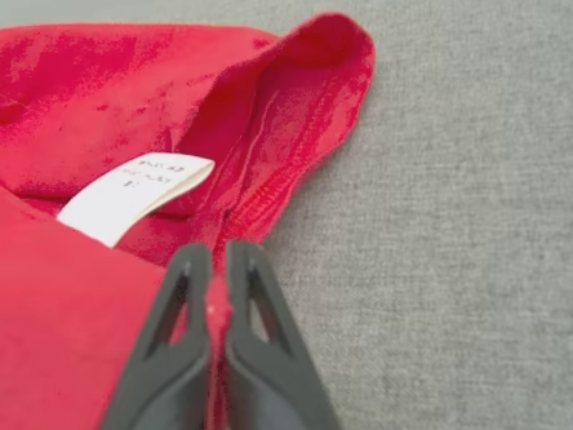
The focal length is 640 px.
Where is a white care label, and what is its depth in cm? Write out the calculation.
Position in the image: (134, 195)
Endpoints: (80, 231), (186, 154)
Apparent size = √((186 - 80)² + (231 - 154)²) = 131 px
Actual size ≈ 3.4 cm
Distance = focal length · actual size / apparent size = 640 · 3.4 / 131 = 16.6 cm
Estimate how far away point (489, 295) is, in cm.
14.5
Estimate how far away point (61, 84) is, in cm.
24.1
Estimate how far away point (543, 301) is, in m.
0.139
